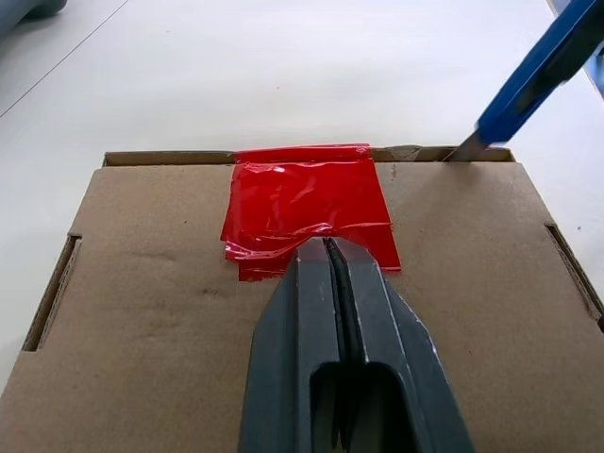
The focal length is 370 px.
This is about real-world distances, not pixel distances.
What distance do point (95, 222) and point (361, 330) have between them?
9.2 centimetres

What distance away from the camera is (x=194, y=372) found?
0.09m

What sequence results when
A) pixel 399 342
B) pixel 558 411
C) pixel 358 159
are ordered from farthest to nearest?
pixel 358 159 → pixel 558 411 → pixel 399 342

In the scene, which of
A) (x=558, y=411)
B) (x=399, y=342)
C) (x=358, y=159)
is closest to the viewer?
(x=399, y=342)

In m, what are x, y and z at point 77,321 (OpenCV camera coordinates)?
(-0.059, 0.025, 0.097)

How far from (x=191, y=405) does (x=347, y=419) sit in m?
0.04

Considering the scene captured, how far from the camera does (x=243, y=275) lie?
0.339 ft

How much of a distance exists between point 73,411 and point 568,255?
0.14 m

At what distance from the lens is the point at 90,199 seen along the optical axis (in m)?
0.12

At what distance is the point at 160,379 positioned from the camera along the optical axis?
8.9 cm

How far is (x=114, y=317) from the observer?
0.322ft

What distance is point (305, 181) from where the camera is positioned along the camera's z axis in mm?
119

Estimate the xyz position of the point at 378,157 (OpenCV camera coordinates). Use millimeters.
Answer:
(27, -25, 131)

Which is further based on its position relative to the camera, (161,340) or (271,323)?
(161,340)

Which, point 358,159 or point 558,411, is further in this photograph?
point 358,159

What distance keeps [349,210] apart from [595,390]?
7.5 centimetres

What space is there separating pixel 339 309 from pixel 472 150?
0.10 meters

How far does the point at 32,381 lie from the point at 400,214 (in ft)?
0.35

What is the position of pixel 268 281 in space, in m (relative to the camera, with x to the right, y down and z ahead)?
(-0.009, 0.015, 0.100)

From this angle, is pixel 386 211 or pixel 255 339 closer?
pixel 255 339

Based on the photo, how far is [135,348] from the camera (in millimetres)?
93

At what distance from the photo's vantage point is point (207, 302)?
10.1 cm

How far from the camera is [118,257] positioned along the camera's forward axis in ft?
0.36
